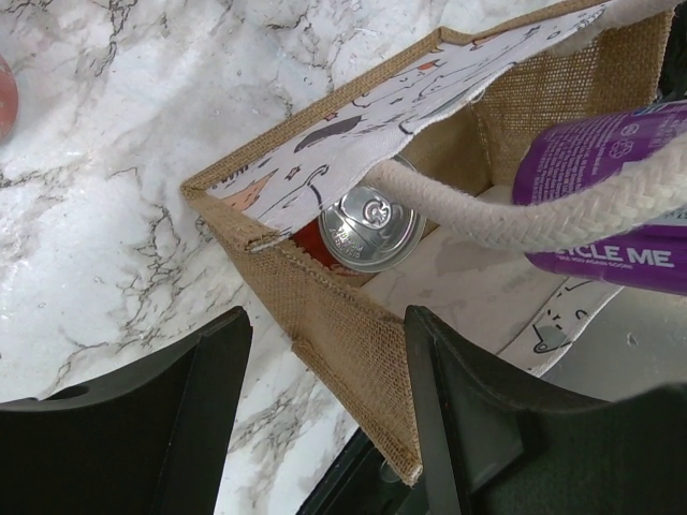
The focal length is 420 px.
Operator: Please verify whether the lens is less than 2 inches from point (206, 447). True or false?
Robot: false
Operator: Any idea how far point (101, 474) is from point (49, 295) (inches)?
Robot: Estimated: 8.7 inches.
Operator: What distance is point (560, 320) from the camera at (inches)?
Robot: Point (560, 320) sits about 8.1 inches away.
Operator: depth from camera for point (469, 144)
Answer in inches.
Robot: Depth: 13.0 inches.
